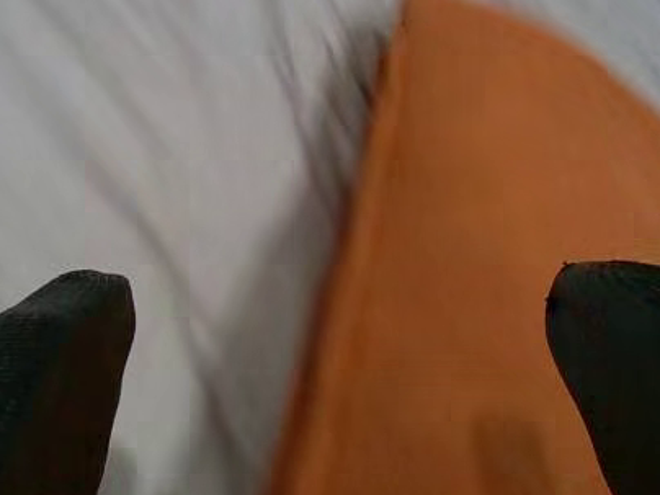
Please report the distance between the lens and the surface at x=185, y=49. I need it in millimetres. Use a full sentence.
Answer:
Seen from the camera, the surface at x=185, y=49 lies at a depth of 225 millimetres.
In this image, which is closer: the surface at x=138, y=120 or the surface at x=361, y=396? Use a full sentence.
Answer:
Between the surface at x=361, y=396 and the surface at x=138, y=120, the nearer to the camera turns out to be the surface at x=361, y=396.
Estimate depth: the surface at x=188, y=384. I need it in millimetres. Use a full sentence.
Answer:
The surface at x=188, y=384 is at a depth of 177 millimetres.
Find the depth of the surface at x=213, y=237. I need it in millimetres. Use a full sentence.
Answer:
The surface at x=213, y=237 is at a depth of 200 millimetres.
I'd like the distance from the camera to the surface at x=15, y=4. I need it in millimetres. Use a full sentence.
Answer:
From the lens, the surface at x=15, y=4 is about 192 millimetres away.
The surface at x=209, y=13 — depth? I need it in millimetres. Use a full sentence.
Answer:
From the lens, the surface at x=209, y=13 is about 239 millimetres away.
